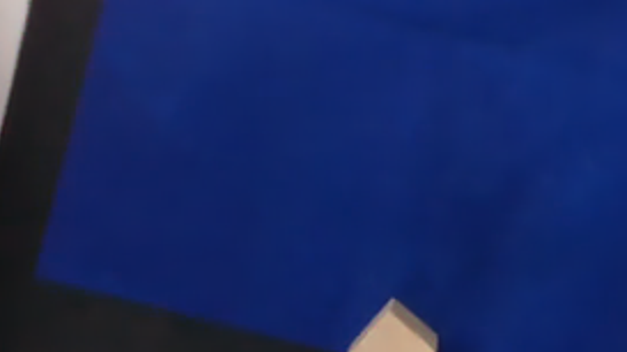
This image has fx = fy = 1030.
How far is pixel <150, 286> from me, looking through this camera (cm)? That's 33.0 cm.
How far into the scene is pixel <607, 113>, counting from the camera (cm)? Depth: 31.0 cm.
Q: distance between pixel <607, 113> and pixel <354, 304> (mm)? Straight line: 97 mm.
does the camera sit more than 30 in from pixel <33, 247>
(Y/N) N.
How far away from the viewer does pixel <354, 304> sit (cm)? Depth: 32.3 cm.
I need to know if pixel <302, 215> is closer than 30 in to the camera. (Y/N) Y.
